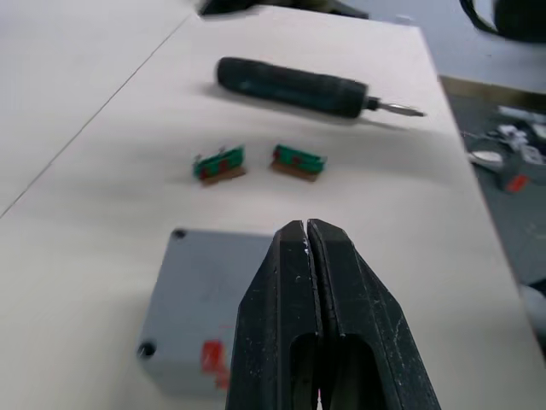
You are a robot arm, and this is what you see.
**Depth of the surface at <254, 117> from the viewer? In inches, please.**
14.6 inches, roughly.

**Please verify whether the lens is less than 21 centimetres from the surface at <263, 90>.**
no

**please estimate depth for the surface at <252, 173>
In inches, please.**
12.2 inches from the camera.

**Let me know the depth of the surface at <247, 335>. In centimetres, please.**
I'd estimate 6.0 centimetres.

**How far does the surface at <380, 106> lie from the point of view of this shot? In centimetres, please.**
That's 36.9 centimetres.

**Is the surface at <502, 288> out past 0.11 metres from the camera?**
yes

